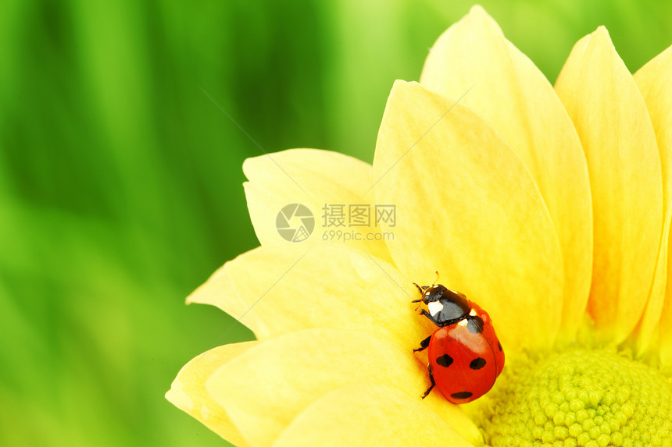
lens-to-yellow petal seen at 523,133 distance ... 0.056 m
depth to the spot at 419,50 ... 0.069 m
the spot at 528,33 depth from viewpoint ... 0.069 m
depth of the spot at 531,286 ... 0.057 m
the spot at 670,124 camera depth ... 0.053 m
